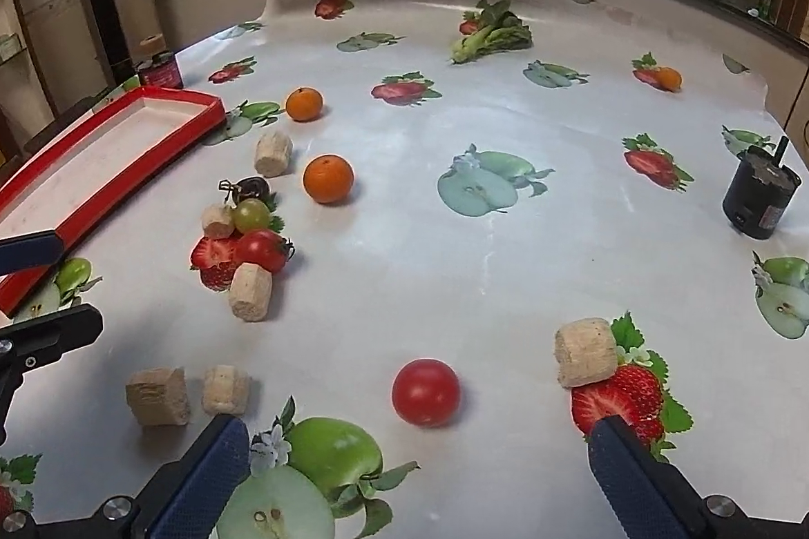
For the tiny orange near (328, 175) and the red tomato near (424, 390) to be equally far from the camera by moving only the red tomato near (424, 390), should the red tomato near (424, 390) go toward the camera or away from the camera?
Away from the camera.
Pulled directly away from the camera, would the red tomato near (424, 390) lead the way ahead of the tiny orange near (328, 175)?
No.
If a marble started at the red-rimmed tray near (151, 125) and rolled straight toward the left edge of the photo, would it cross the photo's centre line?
No.
